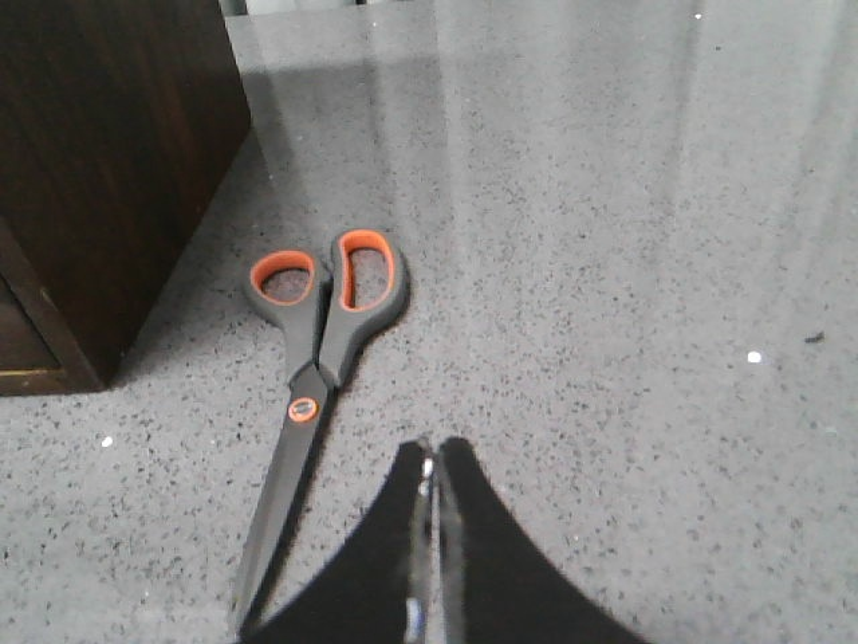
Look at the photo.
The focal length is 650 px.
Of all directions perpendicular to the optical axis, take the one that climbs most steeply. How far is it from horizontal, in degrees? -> 48
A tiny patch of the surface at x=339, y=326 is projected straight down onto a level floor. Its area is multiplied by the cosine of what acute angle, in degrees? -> 4
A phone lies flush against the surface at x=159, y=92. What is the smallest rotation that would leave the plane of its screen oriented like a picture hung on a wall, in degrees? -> 2
